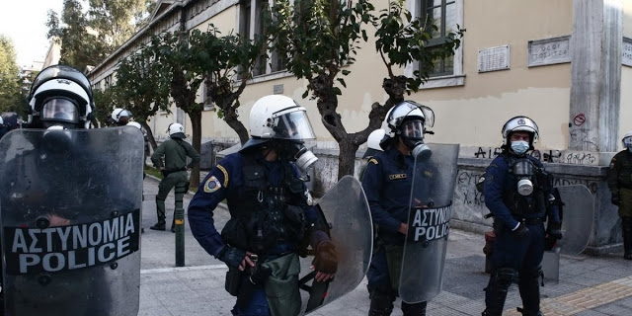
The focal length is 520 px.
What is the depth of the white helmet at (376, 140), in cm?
597.3
